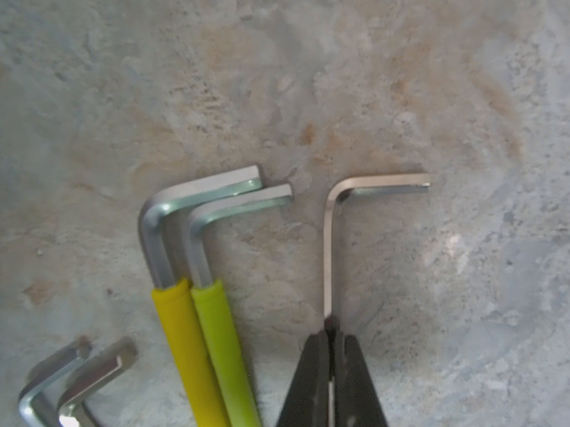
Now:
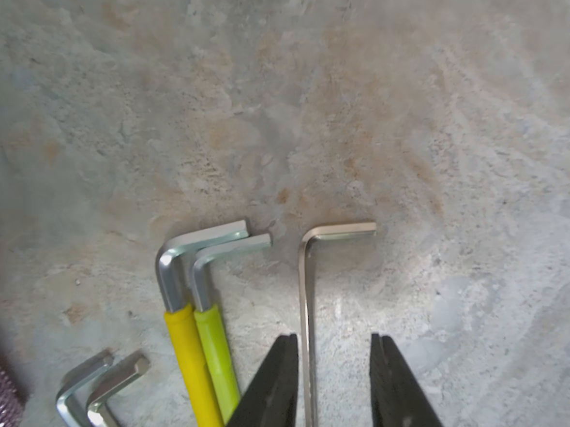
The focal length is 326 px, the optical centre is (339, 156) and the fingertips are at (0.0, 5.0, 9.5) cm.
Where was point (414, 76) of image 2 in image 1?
out of view
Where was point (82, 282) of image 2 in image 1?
[44, 252]
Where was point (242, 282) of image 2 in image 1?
[253, 250]
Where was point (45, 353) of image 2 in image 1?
[2, 343]
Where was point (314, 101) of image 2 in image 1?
out of view
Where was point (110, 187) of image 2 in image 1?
[75, 125]
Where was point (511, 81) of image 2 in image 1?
out of view
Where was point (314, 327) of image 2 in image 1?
[346, 308]
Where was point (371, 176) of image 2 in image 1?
[427, 105]
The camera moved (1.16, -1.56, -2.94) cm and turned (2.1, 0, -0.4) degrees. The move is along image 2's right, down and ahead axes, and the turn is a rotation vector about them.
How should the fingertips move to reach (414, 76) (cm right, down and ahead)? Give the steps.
Match in image 1: out of view, so can't triangulate
Depth ≈ 10.9 cm
Right of the camera ≈ 2.5 cm
Down from the camera ≈ -2.5 cm
Offset = (right, down, depth) - fingertips = (2.5, -2.5, 10.9) - (0.0, 5.0, 9.5) = (2.5, -7.5, 1.4) cm
Would the fingertips close on that exact spot? no
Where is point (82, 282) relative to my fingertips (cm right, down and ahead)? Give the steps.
Match in image 1: (44, 252)
Lens distortion: small
Corrected for the turn = (44, 252) rotated by (-2.1, 0, 0.4) degrees = (40, 263)
Shift in x = 40 - 82 = -42 px
Pixels from centre = 40 - 339 = -299 px
Depth = (focal length · move right - pixels from centre · move ahead) / shift = (326 · 1.16 - (-299) · (-2.94)) / (-42) = (378.16 - 879.06) / (-42) = -500.9 / (-42) = 11.9 cm
Right of the camera ≈ -9.4 cm
Down from the camera ≈ 4.3 cm
Offset = (right, down, depth) - fingertips = (-9.4, 4.3, 11.9) - (0.0, 5.0, 9.5) = (-9.4, -0.7, 2.4) cm
Would the fingertips close on that exact spot? no
